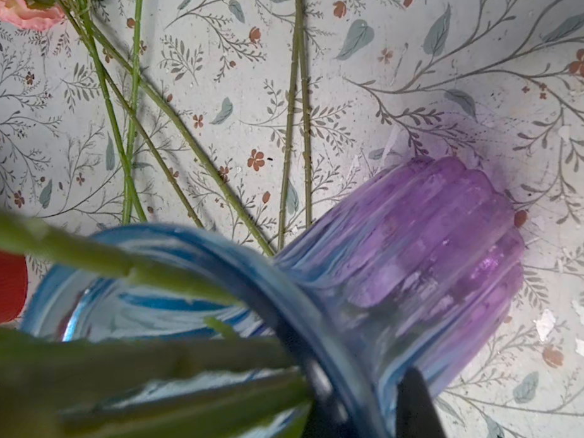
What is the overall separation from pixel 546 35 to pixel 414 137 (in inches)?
3.97

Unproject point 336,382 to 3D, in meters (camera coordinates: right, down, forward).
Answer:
(0.009, 0.028, 0.084)

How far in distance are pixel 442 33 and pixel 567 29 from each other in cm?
7.6

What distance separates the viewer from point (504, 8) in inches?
8.94

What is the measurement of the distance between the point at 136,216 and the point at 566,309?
0.369 metres

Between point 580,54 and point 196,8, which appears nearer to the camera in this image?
point 580,54

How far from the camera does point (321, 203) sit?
323 millimetres

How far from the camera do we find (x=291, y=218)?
341 mm

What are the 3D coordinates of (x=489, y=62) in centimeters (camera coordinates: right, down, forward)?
(12.3, -9.1, 23.8)

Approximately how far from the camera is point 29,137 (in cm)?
52.1

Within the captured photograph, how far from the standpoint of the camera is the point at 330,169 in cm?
31.4

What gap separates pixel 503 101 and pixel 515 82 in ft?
0.042

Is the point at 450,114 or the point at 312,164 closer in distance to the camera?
the point at 450,114

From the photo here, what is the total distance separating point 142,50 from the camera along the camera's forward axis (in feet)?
1.332

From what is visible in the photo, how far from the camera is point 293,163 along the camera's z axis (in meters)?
0.332

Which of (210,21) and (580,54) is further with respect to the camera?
(210,21)

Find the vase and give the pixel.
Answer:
(408, 240)

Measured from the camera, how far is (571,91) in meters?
0.215
